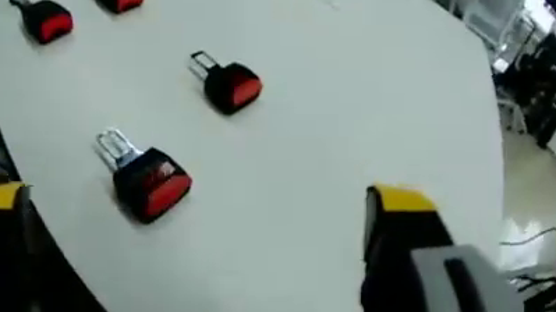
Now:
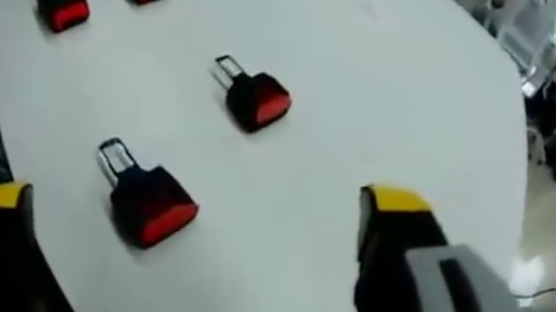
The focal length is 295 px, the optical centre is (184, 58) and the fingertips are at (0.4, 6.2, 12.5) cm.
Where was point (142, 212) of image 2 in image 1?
[142, 189]
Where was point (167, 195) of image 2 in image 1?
[163, 172]
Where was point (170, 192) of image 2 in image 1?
[166, 169]
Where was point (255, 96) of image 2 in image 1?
[230, 83]
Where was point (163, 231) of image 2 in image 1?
[163, 206]
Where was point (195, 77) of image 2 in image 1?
[174, 72]
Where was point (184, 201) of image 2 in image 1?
[179, 176]
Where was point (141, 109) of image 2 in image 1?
[128, 104]
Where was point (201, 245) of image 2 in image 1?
[198, 215]
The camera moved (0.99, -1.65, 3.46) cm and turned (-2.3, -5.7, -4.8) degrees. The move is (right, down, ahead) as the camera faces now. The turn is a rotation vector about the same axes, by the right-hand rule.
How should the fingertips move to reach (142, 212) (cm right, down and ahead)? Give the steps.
Match in image 1: (142, 189)
Lens distortion: too large to triangulate
Estimated depth: about 17.4 cm
Right of the camera: about -2.8 cm
Down from the camera: about 10.1 cm
From the fingertips = (right, down, depth) - fingertips = (-2.8, 10.1, 17.4) - (0.4, 6.2, 12.5) = (-3.2, 3.9, 4.9) cm
If I closed now, would that point be between the fingertips? no
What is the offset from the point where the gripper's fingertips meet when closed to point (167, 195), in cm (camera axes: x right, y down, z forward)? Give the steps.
Match in image 1: (163, 172)
Lens distortion: too large to triangulate
Estimated depth: about 18.5 cm
Right of the camera: about -1.2 cm
Down from the camera: about 9.4 cm
From the fingertips = (right, down, depth) - fingertips = (-1.2, 9.4, 18.5) - (0.4, 6.2, 12.5) = (-1.6, 3.2, 6.0) cm
If I closed now, would that point be between the fingertips? no
